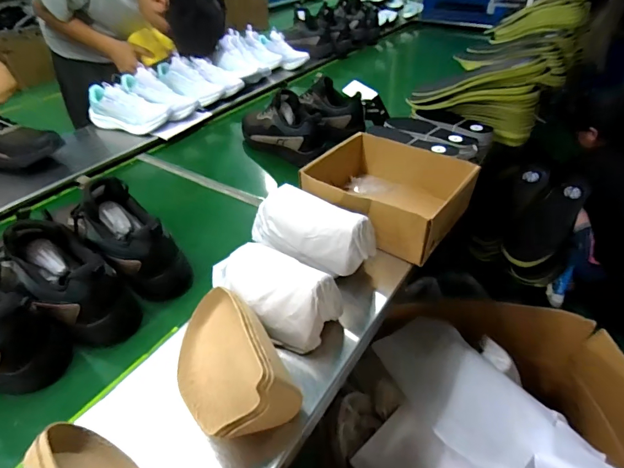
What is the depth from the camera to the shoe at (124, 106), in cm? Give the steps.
Opposite edges: (89, 101), (168, 116)
True size across the line of sight ≈ 22.7 cm
Size in pixels = √((168 − 89)² + (116 − 101)²) = 80 px
Focal length ≈ 390 px
Distance = focal length × true size / size in pixels = 390 × 22.7 / 80 = 110.7 cm
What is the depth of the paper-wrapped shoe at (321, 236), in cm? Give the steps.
Opposite edges: (258, 205), (375, 253)
True size across the line of sight ≈ 20.6 cm
Size in pixels = √((375 − 258)² + (253 − 205)²) = 126 px
Distance = focal length × true size / size in pixels = 390 × 20.6 / 126 = 63.8 cm
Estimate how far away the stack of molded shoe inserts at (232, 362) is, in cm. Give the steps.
Opposite edges: (206, 294), (282, 425)
True size across the line of sight ≈ 18.5 cm
Size in pixels = √((282 − 206)² + (425 − 294)²) = 151 px
Distance = focal length × true size / size in pixels = 390 × 18.5 / 151 = 47.8 cm
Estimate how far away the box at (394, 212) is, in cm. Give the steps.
Opposite edges: (302, 167), (458, 220)
True size across the line of sight ≈ 32.2 cm
Size in pixels = √((458 − 302)² + (220 − 167)²) = 165 px
Distance = focal length × true size / size in pixels = 390 × 32.2 / 165 = 76.1 cm
